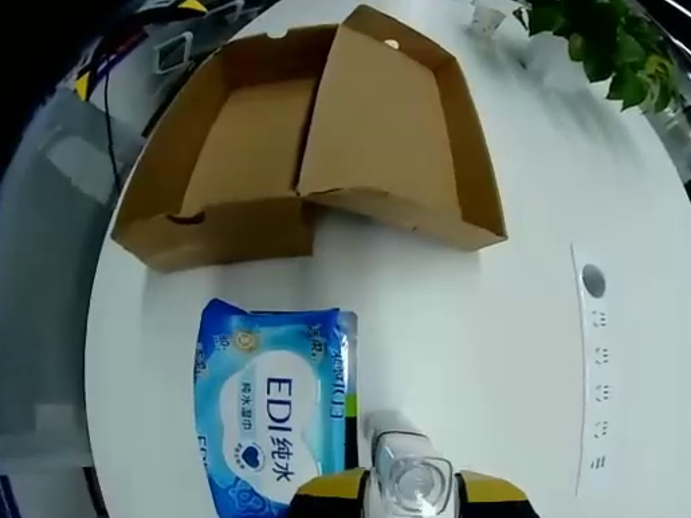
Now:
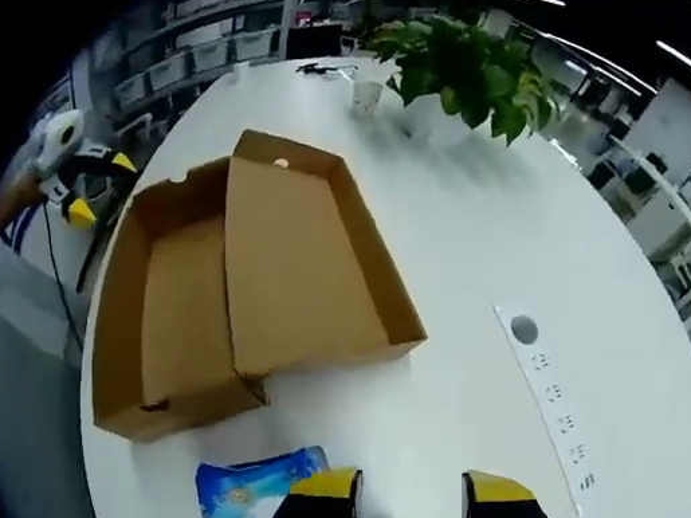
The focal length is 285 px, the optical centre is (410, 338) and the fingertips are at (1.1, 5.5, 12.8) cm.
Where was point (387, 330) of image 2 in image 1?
[462, 209]
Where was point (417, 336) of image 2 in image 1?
[496, 229]
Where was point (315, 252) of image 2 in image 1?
[411, 124]
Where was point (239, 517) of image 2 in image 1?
[237, 368]
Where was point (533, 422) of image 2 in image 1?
[573, 375]
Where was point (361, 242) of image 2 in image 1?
[459, 131]
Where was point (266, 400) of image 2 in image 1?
[311, 246]
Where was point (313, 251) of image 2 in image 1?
[408, 121]
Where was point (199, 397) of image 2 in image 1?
[240, 216]
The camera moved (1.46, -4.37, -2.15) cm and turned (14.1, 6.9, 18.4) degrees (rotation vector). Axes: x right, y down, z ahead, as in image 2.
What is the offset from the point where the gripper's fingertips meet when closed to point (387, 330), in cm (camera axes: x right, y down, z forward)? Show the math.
Match in image 1: (462, 209)
Lens distortion: too large to triangulate
Depth ≈ 28.2 cm
Right of the camera = (x - centre x) · depth / focal length = (387 - 410) · 28.2 / 285 = -2.3 cm
Down from the camera = (y - centre y) · depth / focal length = (330 - 338) · 28.2 / 285 = -0.8 cm
From the fingertips = (right, down, depth) - fingertips = (-2.3, -0.8, 28.2) - (1.1, 5.5, 12.8) = (-3.4, -6.3, 15.4) cm
Between the fingers? no
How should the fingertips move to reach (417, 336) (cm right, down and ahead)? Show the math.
Match in image 1: (496, 229)
Lens distortion: too large to triangulate
Depth ≈ 25.6 cm
Right of the camera = (x - centre x) · depth / focal length = (417 - 410) · 25.6 / 285 = 0.6 cm
Down from the camera = (y - centre y) · depth / focal length = (336 - 338) · 25.6 / 285 = -0.2 cm
From the fingertips = (right, down, depth) - fingertips = (0.6, -0.2, 25.6) - (1.1, 5.5, 12.8) = (-0.5, -5.7, 12.8) cm
Between the fingers? no
